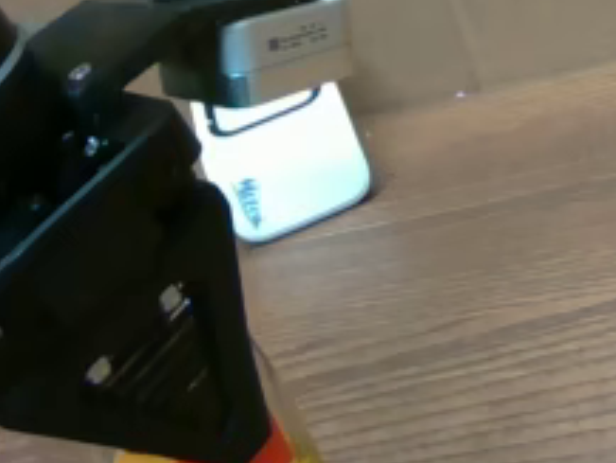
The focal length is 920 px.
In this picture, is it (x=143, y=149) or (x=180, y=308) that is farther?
(x=180, y=308)

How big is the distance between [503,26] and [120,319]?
461 millimetres

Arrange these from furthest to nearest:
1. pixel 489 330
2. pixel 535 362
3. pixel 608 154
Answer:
pixel 608 154, pixel 489 330, pixel 535 362

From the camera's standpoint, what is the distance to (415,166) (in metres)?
0.579

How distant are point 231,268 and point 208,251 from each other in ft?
0.035

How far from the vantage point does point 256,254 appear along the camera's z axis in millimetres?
564

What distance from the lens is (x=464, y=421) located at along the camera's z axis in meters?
0.372

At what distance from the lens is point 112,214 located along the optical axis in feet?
0.654

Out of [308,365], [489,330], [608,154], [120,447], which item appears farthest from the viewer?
[608,154]

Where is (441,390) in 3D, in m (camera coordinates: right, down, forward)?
(0.058, 0.067, 0.394)

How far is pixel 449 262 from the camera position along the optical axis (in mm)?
473

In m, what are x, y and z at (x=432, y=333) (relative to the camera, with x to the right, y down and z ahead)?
(0.059, 0.047, 0.429)

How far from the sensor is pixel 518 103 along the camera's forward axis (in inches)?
23.49

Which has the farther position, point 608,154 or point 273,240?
point 273,240

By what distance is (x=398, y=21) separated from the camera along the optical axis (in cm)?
63.3

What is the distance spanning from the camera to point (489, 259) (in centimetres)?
46.0

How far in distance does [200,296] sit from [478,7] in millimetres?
434

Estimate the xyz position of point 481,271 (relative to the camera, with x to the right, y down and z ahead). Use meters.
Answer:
(0.086, 0.020, 0.453)

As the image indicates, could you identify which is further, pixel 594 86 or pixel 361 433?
pixel 594 86

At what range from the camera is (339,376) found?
43.2 cm

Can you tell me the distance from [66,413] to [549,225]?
0.307 meters

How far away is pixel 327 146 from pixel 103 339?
34.9 centimetres

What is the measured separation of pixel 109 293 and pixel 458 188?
0.353m
